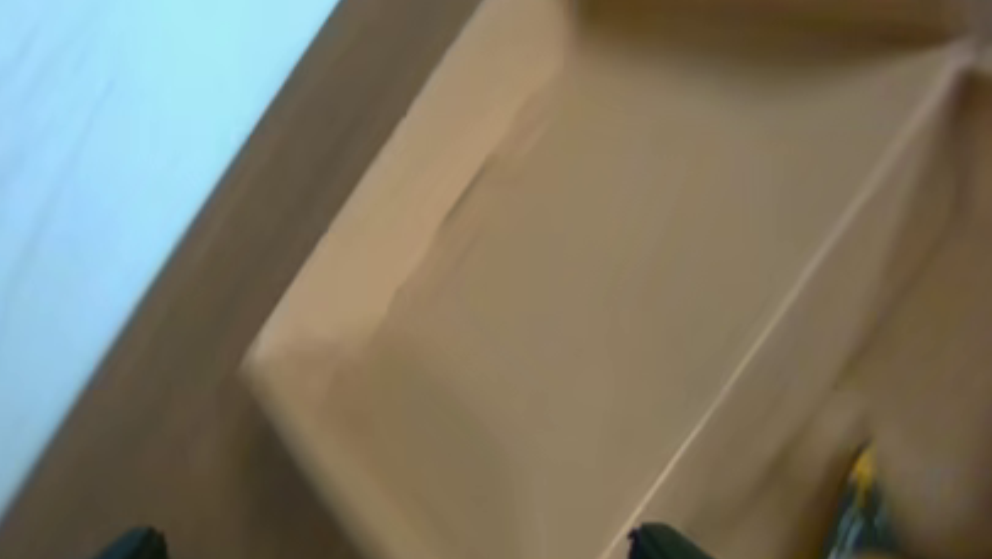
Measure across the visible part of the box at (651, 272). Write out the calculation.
Physical size ≈ 21.8 cm
Endpoints: (410, 111), (960, 479)
Size in pixels = √((960 - 410)² + (479 - 111)²) = 662 px
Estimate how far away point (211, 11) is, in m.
0.459
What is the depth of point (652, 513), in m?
0.215
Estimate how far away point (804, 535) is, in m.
0.271
